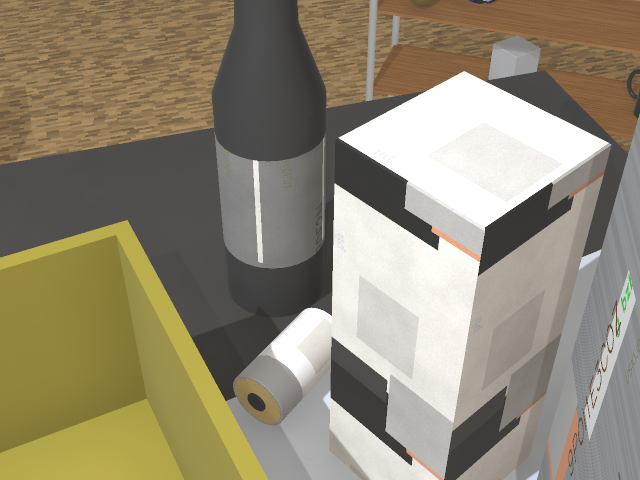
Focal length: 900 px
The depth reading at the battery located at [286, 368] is 46.6 centimetres.
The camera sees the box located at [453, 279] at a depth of 32.2 centimetres.
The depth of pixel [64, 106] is 233.4 centimetres.
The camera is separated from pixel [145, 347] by 43.4 centimetres.
